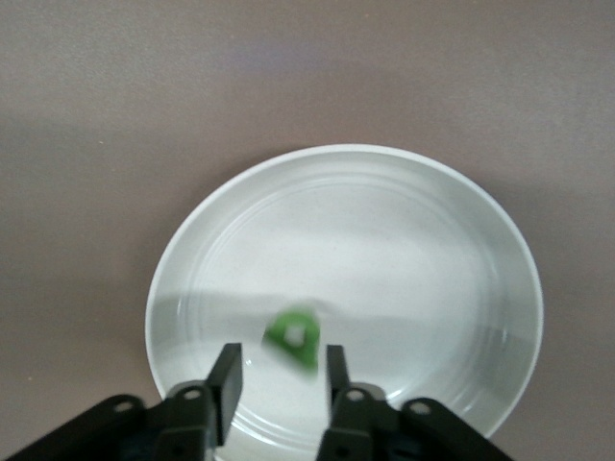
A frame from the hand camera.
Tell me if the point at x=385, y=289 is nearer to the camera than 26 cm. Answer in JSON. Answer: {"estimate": true}
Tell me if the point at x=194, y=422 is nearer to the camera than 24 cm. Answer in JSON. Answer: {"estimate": true}
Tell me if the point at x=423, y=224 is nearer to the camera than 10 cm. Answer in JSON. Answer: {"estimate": false}
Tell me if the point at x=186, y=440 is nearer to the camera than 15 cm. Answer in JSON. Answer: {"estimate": true}
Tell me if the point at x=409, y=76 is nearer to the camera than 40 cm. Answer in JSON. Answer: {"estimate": true}
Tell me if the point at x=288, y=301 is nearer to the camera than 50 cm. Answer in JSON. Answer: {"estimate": true}
